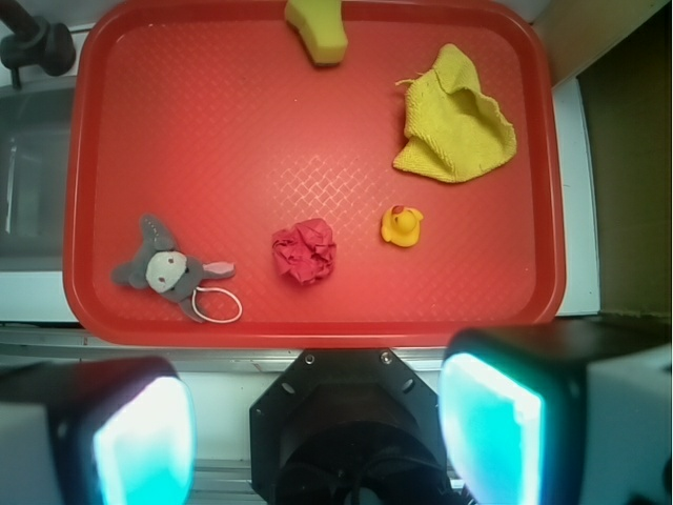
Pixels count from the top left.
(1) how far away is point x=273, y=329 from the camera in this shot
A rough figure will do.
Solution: Approx. 27 centimetres
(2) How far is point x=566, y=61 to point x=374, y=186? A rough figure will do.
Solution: Approx. 20 centimetres
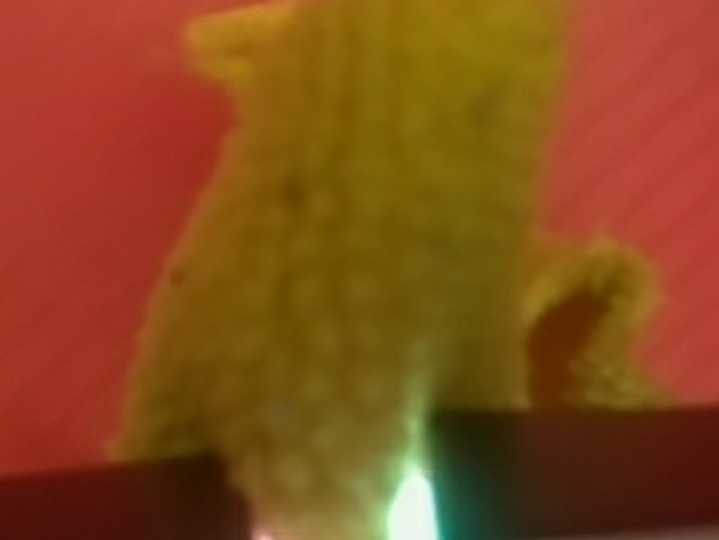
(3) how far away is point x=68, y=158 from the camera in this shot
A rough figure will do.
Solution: Approx. 15 centimetres
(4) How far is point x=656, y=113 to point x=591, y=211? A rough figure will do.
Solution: Approx. 2 centimetres
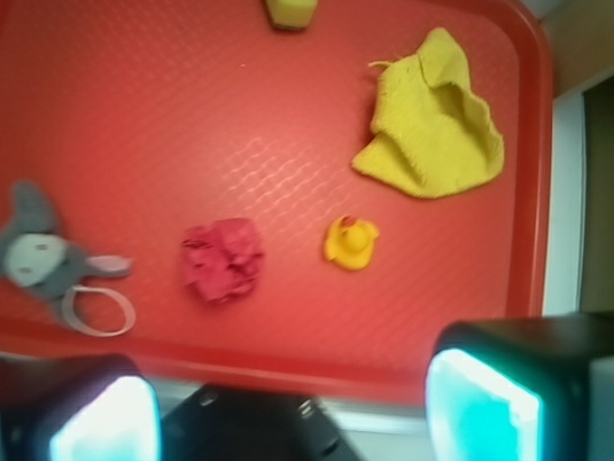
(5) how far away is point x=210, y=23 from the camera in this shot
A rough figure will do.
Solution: Approx. 25 centimetres
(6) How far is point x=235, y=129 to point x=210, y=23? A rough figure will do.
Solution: Approx. 8 centimetres
